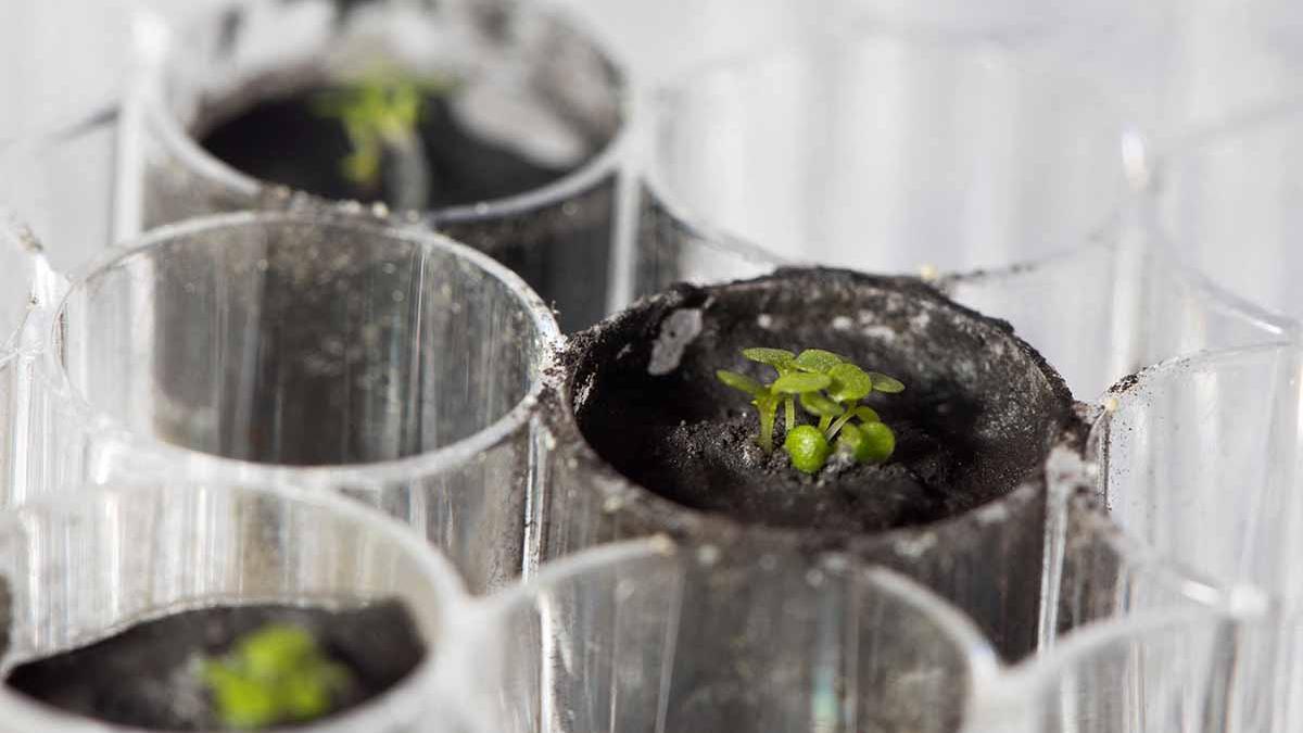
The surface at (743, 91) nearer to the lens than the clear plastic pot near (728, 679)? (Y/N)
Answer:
N
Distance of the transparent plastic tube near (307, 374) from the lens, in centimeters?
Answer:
The distance between the lens and the transparent plastic tube near (307, 374) is 8.3 centimeters.
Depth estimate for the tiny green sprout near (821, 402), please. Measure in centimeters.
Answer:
The estimated depth of the tiny green sprout near (821, 402) from the camera is 7.1 centimeters.
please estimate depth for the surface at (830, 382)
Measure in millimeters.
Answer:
The range from the camera to the surface at (830, 382) is 70 millimeters.
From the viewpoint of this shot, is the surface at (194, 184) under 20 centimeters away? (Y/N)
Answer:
Y
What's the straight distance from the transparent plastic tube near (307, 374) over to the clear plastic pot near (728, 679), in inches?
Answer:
Measured in 3D, the distance from the transparent plastic tube near (307, 374) to the clear plastic pot near (728, 679) is 0.8 inches.
